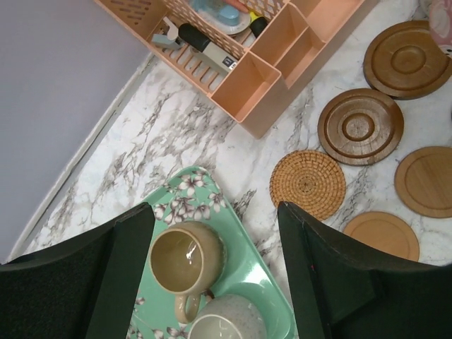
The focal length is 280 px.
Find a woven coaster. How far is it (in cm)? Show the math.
Position in the image: (308, 179)
Endpoints: (273, 171), (344, 193)
Span in the image = sqrt((344 - 273)^2 + (193 - 171)^2) = 74 px
Actual span ≈ 10.4 cm
Depth = focal length * actual span / span in the image = 280 * 10.4 / 74 = 39.4 cm
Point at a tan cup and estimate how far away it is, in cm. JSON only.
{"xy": [187, 257], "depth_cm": 43.9}
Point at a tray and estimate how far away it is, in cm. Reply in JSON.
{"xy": [191, 195], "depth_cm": 47.0}
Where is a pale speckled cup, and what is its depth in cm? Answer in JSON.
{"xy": [229, 317], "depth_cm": 33.2}
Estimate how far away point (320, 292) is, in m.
0.085
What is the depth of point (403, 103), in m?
0.371
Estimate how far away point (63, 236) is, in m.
0.579
